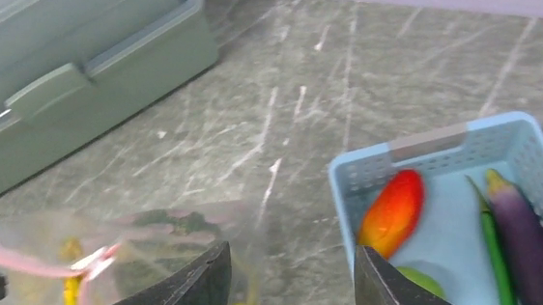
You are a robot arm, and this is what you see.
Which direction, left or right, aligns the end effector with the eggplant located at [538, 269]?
right
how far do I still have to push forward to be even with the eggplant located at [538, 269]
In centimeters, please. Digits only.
12.3
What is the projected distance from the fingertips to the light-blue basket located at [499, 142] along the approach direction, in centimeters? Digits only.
25.1
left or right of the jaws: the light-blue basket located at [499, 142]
right
